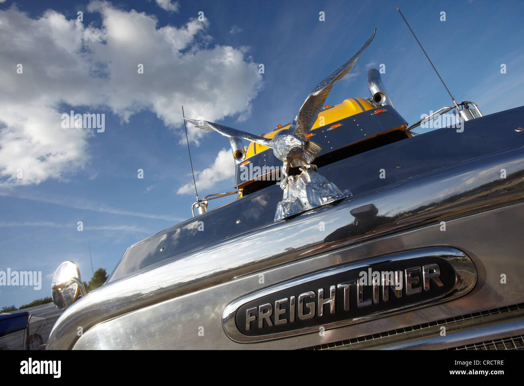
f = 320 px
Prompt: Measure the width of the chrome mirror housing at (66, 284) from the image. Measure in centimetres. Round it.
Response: roughly 20 centimetres

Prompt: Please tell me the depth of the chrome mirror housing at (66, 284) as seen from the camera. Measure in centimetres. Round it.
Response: 134 centimetres.

